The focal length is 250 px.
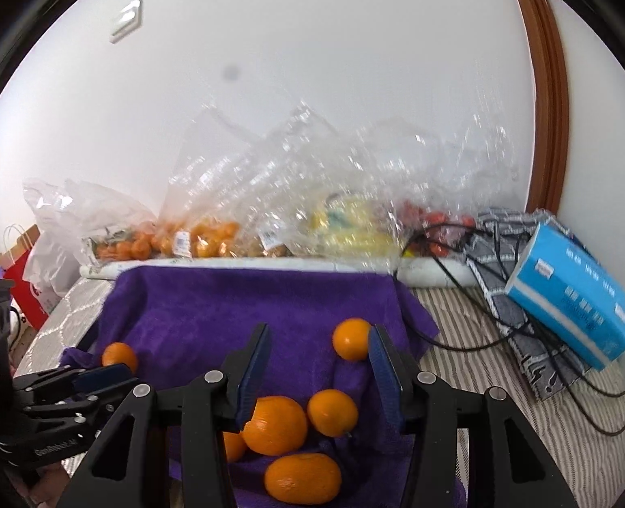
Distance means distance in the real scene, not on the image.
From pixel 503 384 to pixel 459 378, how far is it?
4.4 cm

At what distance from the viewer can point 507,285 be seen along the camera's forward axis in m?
0.19

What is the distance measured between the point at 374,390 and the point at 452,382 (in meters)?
0.07

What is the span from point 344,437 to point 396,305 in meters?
0.11

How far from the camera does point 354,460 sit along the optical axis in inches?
4.53

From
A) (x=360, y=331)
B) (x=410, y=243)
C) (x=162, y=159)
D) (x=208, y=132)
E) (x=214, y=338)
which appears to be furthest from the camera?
(x=162, y=159)

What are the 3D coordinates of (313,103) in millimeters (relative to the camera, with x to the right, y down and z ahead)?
(0, -229, 331)

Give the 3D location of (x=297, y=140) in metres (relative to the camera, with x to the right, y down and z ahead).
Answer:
(-0.021, -0.161, 0.329)

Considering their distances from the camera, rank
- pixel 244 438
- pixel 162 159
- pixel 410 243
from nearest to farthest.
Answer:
pixel 244 438
pixel 410 243
pixel 162 159

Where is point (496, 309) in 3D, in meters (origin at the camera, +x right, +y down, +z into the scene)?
(0.177, 0.051, 0.189)

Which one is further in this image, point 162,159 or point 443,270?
point 162,159

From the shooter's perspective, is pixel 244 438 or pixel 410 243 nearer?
pixel 244 438

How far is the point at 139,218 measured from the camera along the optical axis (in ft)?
1.31

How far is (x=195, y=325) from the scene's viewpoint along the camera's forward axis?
0.787 feet

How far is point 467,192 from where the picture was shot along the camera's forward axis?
12.01 inches

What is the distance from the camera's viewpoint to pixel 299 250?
283 mm

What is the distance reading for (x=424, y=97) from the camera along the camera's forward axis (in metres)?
0.31

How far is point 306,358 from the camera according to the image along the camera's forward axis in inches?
7.71

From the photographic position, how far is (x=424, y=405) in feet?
0.21

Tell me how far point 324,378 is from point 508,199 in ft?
1.53

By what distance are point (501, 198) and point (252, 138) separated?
17.71 inches

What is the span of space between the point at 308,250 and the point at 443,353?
0.18 m

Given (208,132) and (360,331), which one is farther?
(208,132)
